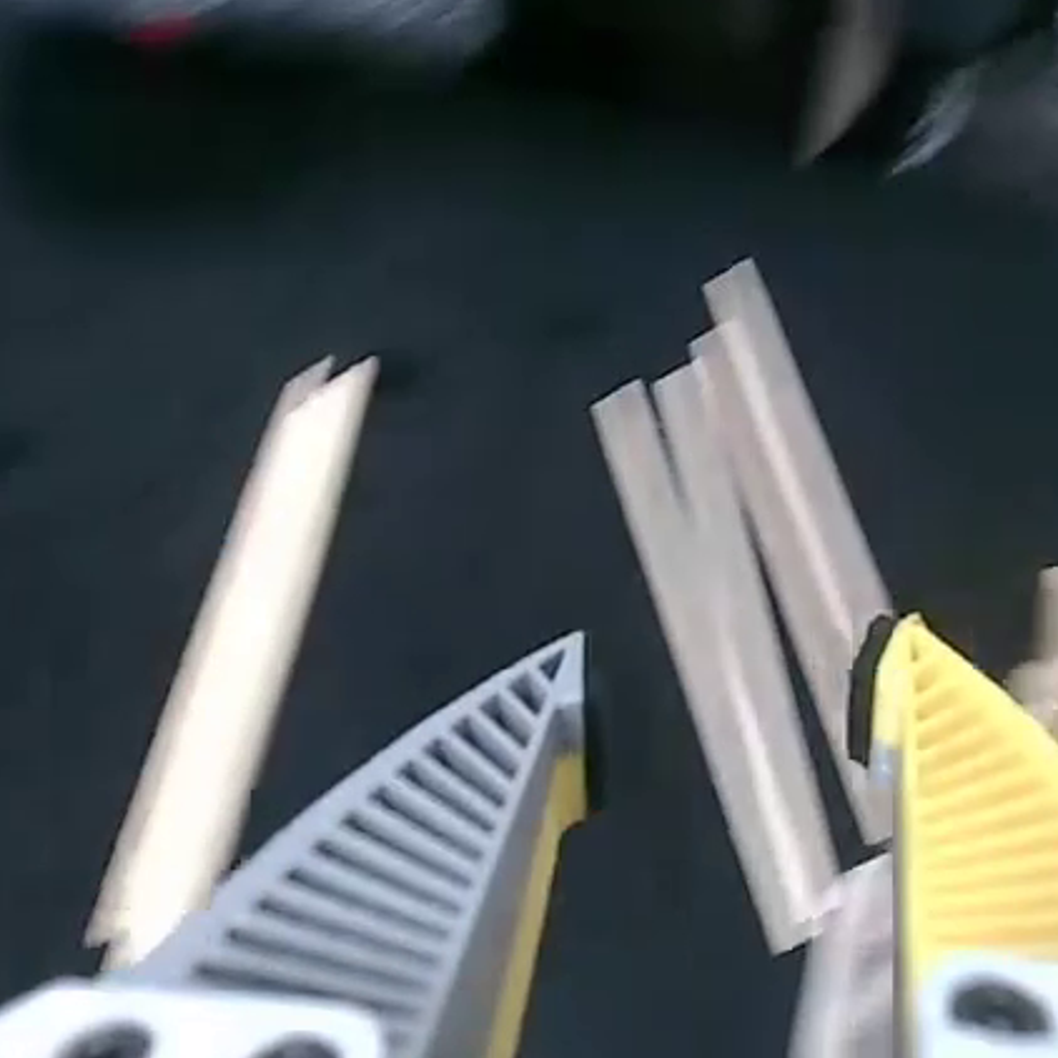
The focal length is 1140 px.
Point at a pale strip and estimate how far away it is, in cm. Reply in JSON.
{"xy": [181, 826], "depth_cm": 32.0}
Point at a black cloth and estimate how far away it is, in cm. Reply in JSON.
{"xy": [126, 249], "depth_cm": 41.9}
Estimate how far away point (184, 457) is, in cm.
37.9
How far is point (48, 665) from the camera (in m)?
0.34
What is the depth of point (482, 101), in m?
0.48
